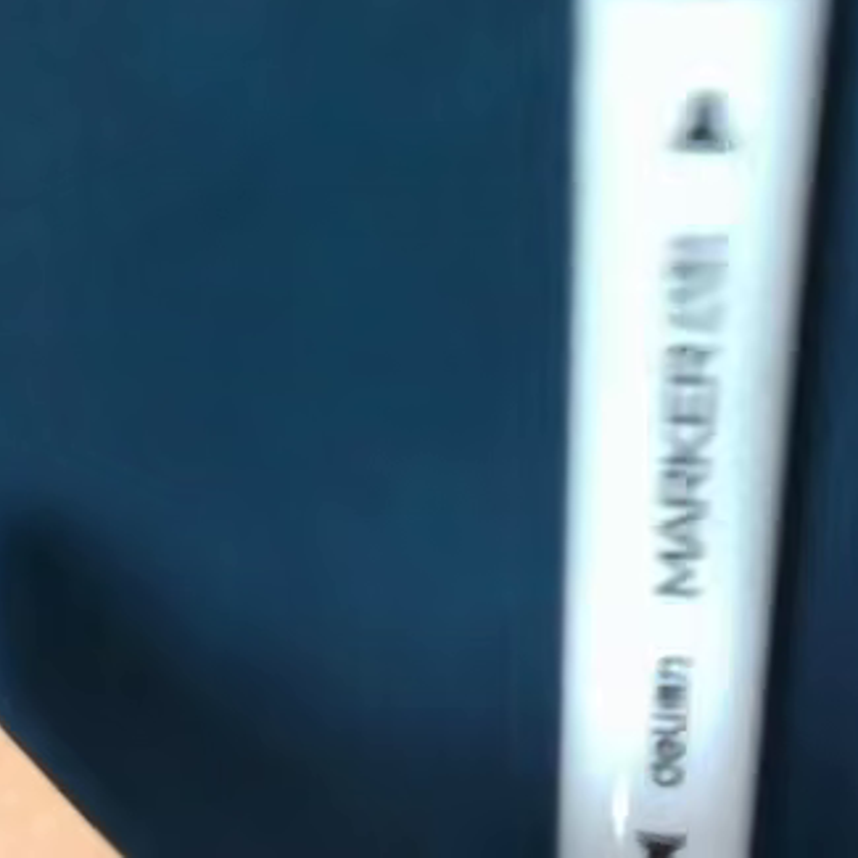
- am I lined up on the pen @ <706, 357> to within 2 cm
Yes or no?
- No.
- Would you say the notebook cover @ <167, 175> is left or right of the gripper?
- Left.
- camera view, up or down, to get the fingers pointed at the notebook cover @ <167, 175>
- Up.
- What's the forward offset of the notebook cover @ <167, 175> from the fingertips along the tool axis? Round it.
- 3 cm.
